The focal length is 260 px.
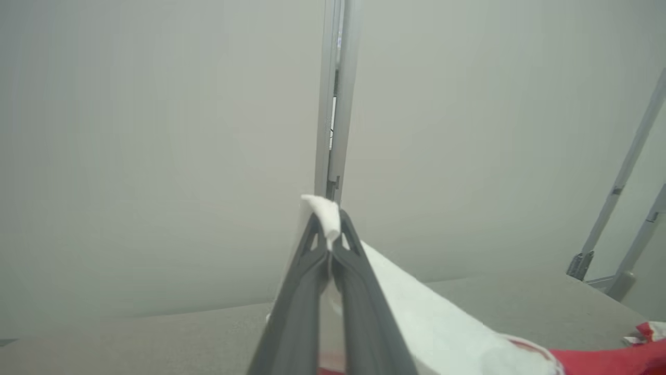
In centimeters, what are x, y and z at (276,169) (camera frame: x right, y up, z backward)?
(-13.1, 6.4, -59.1)

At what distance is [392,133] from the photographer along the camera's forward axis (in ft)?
2.066

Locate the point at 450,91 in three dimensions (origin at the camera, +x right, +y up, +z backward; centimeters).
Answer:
(28.6, 25.8, -61.8)

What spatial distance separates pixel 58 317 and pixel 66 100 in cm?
54.0

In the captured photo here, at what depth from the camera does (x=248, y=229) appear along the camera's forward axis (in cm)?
62.9

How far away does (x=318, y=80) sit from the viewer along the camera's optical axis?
54.4 centimetres

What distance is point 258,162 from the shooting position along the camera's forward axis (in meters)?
0.577

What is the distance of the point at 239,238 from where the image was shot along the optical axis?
0.631 m

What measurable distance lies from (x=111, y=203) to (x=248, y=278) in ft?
1.165

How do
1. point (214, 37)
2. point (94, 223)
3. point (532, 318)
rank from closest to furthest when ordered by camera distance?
1. point (532, 318)
2. point (214, 37)
3. point (94, 223)

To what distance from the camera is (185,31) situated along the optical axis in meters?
0.464

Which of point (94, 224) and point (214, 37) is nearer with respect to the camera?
point (214, 37)

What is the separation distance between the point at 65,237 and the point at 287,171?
1.698 feet

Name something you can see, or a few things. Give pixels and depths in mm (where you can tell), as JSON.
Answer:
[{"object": "grey post", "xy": [345, 105], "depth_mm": 583}, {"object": "garment", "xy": [442, 328]}]

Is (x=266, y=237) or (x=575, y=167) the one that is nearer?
(x=266, y=237)

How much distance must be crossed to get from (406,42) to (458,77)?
0.159 metres

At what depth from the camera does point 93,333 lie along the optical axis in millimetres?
330

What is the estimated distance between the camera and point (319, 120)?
0.574m
